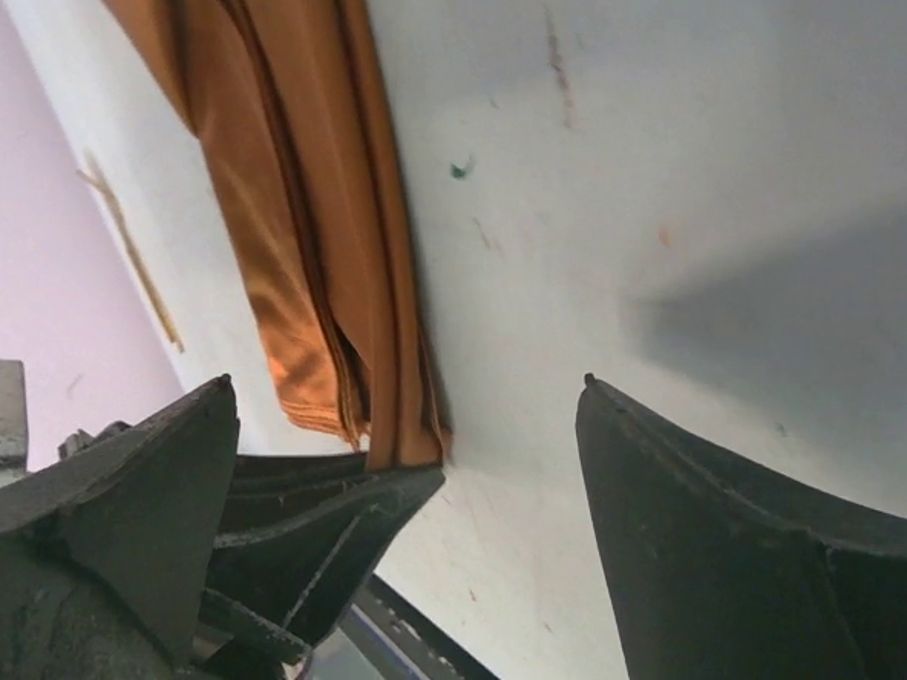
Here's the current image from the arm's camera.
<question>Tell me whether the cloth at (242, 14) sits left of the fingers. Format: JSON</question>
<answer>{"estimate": true}</answer>
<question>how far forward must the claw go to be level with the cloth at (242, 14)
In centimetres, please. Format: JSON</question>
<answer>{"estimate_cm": 14.0}</answer>
